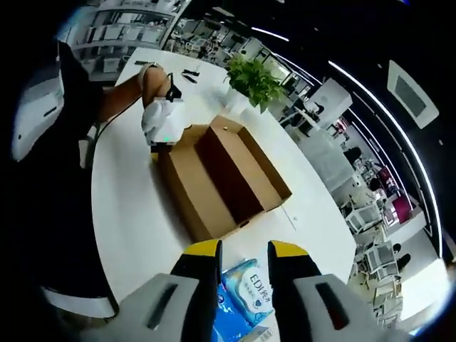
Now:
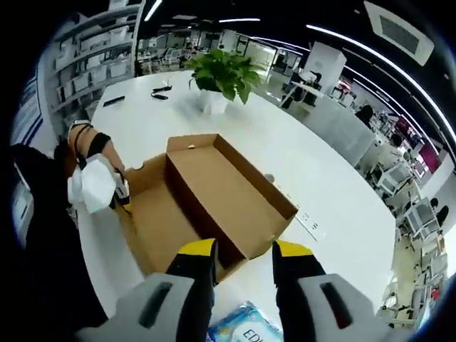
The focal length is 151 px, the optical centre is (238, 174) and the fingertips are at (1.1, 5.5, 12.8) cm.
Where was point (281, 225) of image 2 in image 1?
[279, 201]
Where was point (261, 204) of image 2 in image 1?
[267, 182]
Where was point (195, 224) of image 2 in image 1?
[217, 186]
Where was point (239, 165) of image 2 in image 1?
[255, 153]
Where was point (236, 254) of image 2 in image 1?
[254, 206]
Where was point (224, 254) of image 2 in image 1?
[238, 212]
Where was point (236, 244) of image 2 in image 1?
[257, 198]
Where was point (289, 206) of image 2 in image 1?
[286, 189]
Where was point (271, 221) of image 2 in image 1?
[273, 196]
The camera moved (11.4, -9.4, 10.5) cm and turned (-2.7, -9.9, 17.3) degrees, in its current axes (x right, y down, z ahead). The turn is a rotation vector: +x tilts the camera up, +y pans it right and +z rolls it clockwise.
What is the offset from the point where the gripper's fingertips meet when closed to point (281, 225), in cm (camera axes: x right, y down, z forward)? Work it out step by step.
Match in image 1: (279, 201)
Lens distortion: small
With the camera's turn undone = (279, 201) rotated by (2.7, 9.9, -17.3) degrees = (314, 177)
Disparity in y = 177 - 225 = -48 px
Pixels from centre = 177 - 174 = 3 px
Depth = (focal length * move down - pixels from centre * move ahead) / disparity = (151 * (-9.4) - 3 * 10.5) / (-48) = (-1419.4 - 31.5) / (-48) = -1450.9 / (-48) = 30.2 cm
Right of the camera: about 9.4 cm
Down from the camera: about 11.2 cm
Offset = (right, down, depth) - fingertips = (9.4, 11.2, 30.2) - (1.1, 5.5, 12.8) = (8.3, 5.7, 17.4) cm
Would the fingertips close on that exact spot? no
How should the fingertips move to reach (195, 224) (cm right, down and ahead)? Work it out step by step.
Match in image 1: (217, 186)
Lens distortion: small
With the camera's turn undone = (217, 186) rotated by (2.7, 9.9, -17.3) degrees = (246, 181)
Disparity in x = 246 - 195 = 51 px
Pixels from centre = 246 - 238 = 8 px
Depth = (focal length * move right - pixels from centre * move ahead) / disparity = (151 * 11.4 - 8 * 10.5) / 51 = (1721.4 - 84) / 51 = 1637.4 / 51 = 32.1 cm
Right of the camera: about -9.8 cm
Down from the camera: about 11.5 cm
Offset = (right, down, depth) - fingertips = (-9.8, 11.5, 32.1) - (1.1, 5.5, 12.8) = (-10.9, 6.0, 19.3) cm
Would the fingertips close on that exact spot? no
